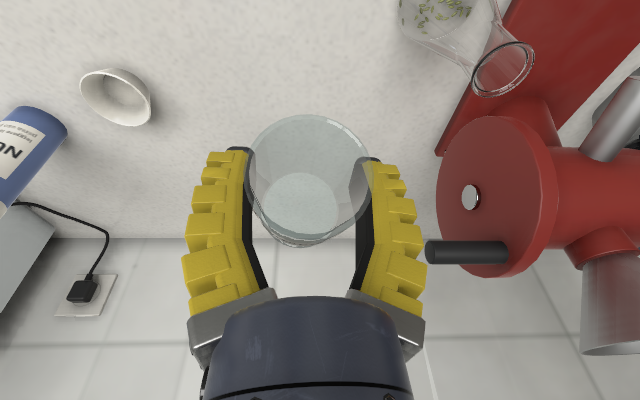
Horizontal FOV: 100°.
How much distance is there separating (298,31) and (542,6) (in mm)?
242

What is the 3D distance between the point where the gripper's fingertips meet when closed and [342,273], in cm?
51.2

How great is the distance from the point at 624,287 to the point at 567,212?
0.07 m

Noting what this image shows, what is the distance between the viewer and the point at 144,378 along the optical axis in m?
0.47

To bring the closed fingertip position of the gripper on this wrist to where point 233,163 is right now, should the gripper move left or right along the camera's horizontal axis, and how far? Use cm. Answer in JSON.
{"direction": "left", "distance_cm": 2.9}

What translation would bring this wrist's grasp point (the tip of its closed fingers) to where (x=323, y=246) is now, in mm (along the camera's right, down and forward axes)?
(15, 115, 518)

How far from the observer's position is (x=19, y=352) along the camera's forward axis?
1.581 ft

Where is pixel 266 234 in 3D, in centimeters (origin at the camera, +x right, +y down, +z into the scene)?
(-12.5, 8.1, 63.2)

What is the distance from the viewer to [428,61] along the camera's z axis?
320 millimetres

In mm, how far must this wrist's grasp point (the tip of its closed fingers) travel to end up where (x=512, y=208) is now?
211

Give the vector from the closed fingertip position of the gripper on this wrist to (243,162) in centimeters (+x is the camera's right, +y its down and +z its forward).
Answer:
(-2.6, -1.1, -0.8)

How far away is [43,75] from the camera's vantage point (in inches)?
12.64

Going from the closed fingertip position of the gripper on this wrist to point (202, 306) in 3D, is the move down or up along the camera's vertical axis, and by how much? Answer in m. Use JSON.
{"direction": "down", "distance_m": 0.032}

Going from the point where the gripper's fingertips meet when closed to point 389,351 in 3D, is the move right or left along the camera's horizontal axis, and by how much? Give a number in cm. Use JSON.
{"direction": "right", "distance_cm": 2.2}

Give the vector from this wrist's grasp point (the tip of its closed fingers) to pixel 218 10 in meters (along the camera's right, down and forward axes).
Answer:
(-0.096, -0.187, 0.151)

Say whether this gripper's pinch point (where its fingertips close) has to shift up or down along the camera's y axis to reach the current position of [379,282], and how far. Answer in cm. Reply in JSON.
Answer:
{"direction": "down", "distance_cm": 2.9}

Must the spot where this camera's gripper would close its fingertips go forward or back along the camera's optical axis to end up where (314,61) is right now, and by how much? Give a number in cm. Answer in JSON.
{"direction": "forward", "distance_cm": 19.4}

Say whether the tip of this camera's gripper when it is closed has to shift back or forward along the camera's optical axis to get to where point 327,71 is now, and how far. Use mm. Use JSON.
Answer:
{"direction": "forward", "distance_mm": 204}

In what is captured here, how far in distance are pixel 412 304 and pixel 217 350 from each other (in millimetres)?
52

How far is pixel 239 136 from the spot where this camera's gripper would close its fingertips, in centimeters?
31.4
